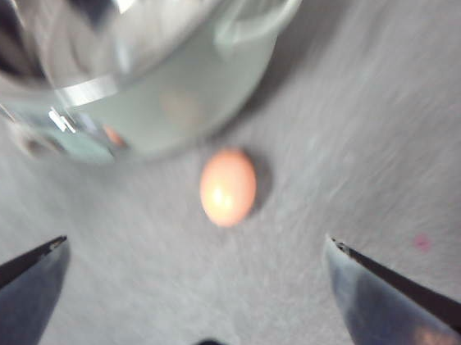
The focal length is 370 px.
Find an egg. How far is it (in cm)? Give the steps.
Location: (228, 180)
Endpoints: (228, 149), (228, 226)
Size in pixels = 226 - 149 = 77 px
Physical size ≈ 6.1 cm
Depth = focal length × physical size / size in pixels = 370 × 6.1 / 77 = 29.3 cm
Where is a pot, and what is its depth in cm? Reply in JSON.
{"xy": [190, 61], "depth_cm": 21.9}
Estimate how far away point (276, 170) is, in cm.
30.5
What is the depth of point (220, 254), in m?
0.30
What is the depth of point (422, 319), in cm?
8.6
